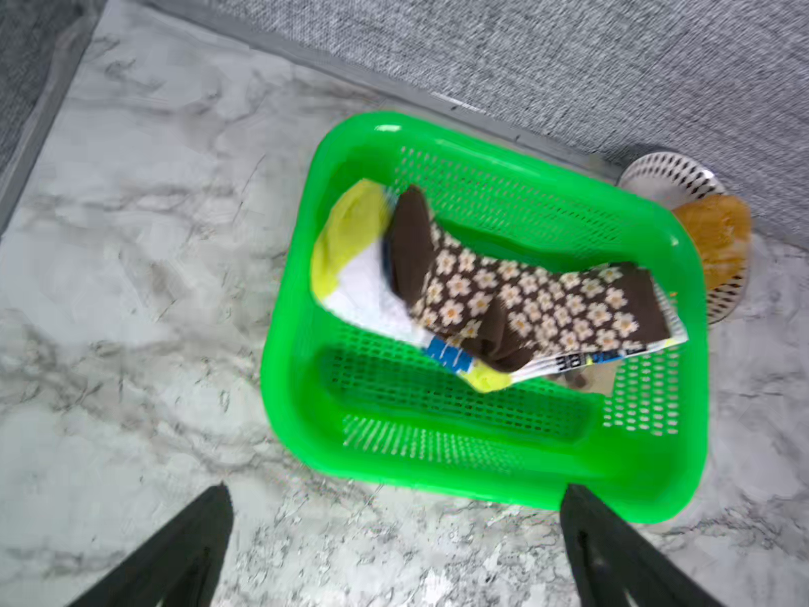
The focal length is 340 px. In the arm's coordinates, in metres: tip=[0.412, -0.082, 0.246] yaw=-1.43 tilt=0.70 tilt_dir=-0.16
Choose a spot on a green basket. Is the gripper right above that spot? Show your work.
Green basket: pixel (373, 414)
Where the gripper would land: (335, 426)
Offset right in the image ≈ 0.042 m
Offset up in the image ≈ 0.002 m
Image right, in the arm's axes = (cos(yaw), sin(yaw)) = (cos(-1.43), sin(-1.43)) = (0.140, -0.990)
Image up, in the arm's axes = (-sin(yaw), cos(yaw)) = (0.990, 0.140)
Move = offset right · image right + offset up · image up = 0.042 · (0.140, -0.990) + 0.002 · (0.990, 0.140) = (0.008, -0.041) m
New position = tip + move = (0.412, -0.082) + (0.008, -0.041) = (0.420, -0.123) m
Length of the move = √(0.008² + (-0.041)²) = 0.042 m
Lined up (within 0.02 m)? 0.042 ≥ 0.02, so no
